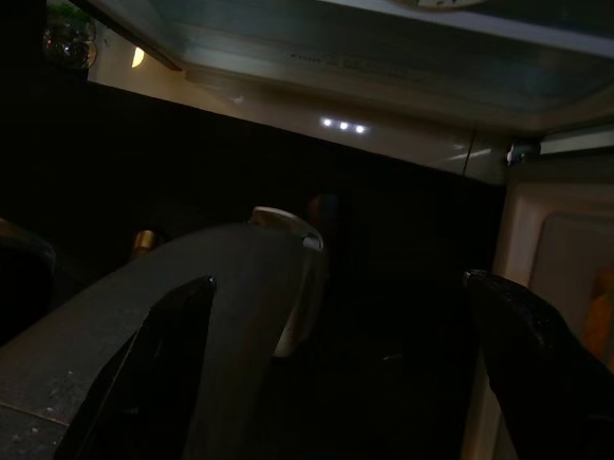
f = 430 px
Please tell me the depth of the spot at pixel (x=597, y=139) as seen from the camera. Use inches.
It's roughly 13 in from the lens.
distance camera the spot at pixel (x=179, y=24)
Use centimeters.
Estimated at 39 cm.
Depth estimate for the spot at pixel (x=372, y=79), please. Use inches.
Around 17 in.
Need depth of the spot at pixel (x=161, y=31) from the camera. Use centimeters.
39 cm.
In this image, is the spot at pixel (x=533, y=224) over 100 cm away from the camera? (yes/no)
No.
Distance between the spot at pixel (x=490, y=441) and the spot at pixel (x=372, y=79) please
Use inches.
I'd say 16 in.
